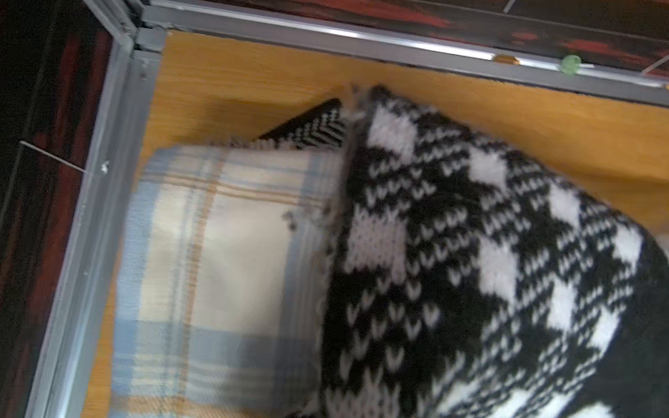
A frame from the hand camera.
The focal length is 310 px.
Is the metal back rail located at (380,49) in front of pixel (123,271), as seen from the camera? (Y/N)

N.

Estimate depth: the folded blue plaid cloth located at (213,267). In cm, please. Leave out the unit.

24.6

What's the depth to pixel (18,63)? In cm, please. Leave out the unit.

31.7

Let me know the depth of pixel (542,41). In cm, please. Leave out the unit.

37.1

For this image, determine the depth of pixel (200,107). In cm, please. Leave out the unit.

37.4

